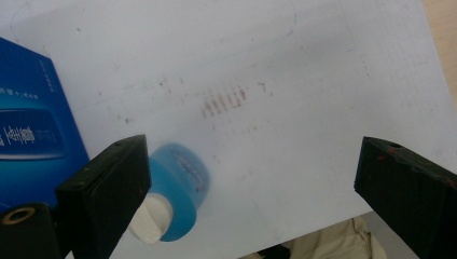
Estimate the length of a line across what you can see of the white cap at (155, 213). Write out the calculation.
Physical size ≈ 3.2 cm
Edge pixels: (140, 238), (165, 198)
Size in the image = √((165 - 140)² + (238 - 198)²) = 47 px
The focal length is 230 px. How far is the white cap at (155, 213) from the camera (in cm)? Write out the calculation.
Depth = focal length · physical size / size in the image = 230 · 3.2 / 47 = 15.7 cm
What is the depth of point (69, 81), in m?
0.347
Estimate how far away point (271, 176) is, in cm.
35.7
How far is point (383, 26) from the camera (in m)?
0.353
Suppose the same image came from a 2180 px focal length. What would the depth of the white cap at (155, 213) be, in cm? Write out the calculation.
Depth = focal length · physical size / size in the image = 2180 · 3.2 / 47 = 148.4 cm
